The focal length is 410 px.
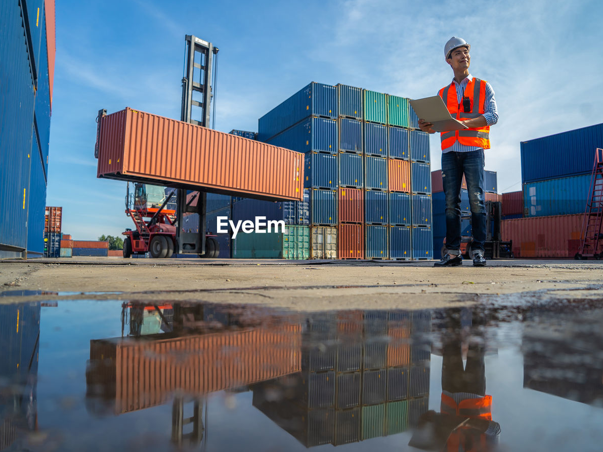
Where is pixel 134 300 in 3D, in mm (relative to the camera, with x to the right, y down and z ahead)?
(-621, 276, 1539)

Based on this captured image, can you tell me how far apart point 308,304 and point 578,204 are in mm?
27012

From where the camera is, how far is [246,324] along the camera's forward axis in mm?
1054

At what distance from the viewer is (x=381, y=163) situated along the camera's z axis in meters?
23.8

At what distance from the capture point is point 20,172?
8.11 m

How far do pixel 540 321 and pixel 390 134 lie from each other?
24229 millimetres

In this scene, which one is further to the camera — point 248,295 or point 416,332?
point 248,295

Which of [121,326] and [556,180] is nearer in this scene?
[121,326]

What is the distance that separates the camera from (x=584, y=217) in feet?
66.7

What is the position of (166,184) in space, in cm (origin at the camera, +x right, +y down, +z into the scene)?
(-458, -140, 1404)

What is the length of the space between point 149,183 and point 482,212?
11402mm

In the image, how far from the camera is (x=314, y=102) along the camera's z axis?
2233cm

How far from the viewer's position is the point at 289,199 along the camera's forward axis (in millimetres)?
17211

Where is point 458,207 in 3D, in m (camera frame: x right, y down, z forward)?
(2.11, -0.25, 5.58)

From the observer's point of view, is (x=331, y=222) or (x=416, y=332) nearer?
(x=416, y=332)

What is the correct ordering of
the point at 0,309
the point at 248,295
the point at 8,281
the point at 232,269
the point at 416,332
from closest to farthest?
the point at 416,332 < the point at 0,309 < the point at 248,295 < the point at 8,281 < the point at 232,269

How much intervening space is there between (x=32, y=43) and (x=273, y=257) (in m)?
15.3

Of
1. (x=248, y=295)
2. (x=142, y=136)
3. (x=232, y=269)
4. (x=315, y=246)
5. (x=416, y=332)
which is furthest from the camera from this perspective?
(x=315, y=246)

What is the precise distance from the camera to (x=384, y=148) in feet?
78.5

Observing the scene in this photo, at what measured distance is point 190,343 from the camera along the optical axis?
0.84 metres

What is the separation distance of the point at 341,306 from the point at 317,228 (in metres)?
20.6

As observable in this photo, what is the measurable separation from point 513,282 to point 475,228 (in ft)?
9.97

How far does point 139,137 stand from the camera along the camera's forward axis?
1282cm
